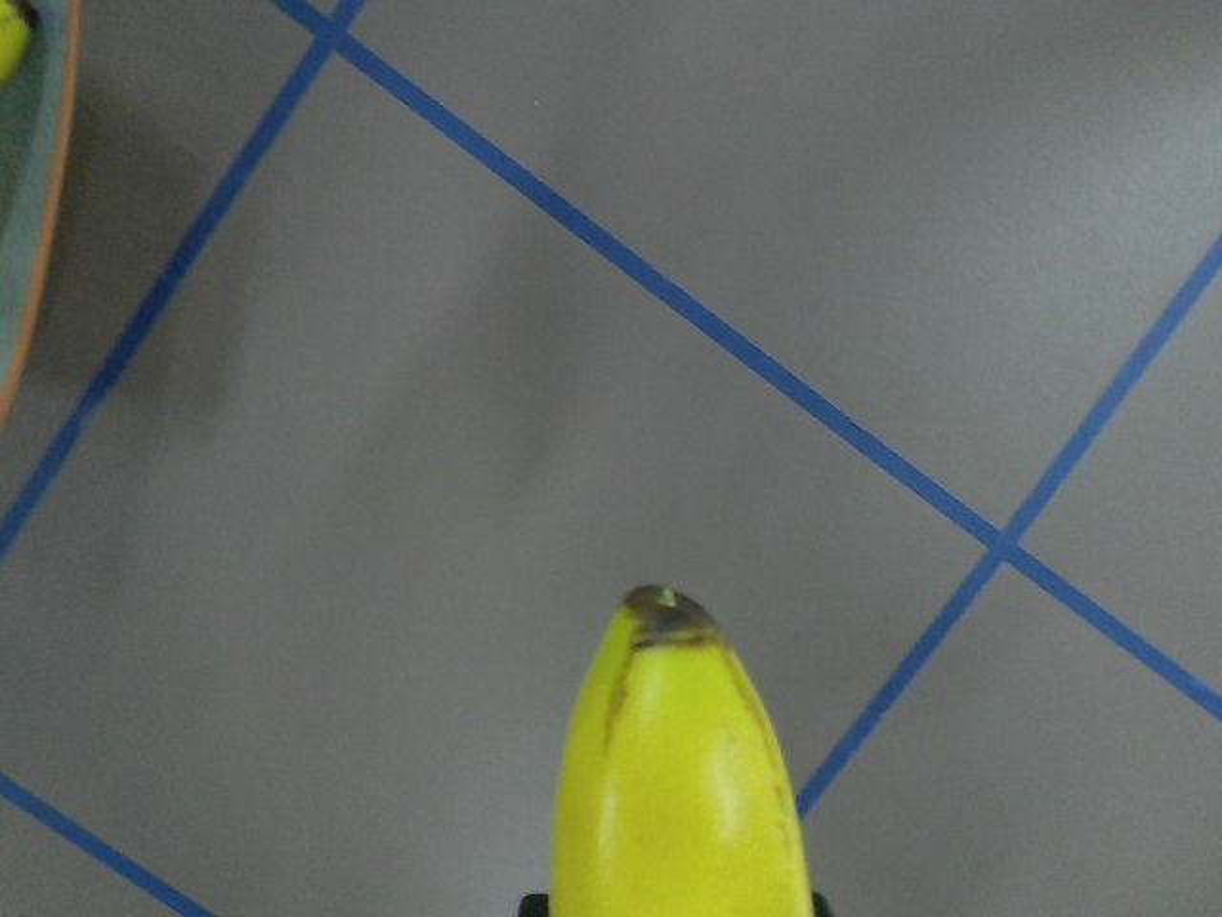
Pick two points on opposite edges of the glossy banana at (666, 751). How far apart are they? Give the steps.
True size ~ 4.5 cm
Edges: (566, 751), (779, 751)
Apparent size = 779 - 566 = 213 px
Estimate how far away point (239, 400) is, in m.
0.435
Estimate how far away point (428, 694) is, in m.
0.453
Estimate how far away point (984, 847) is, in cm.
46.3
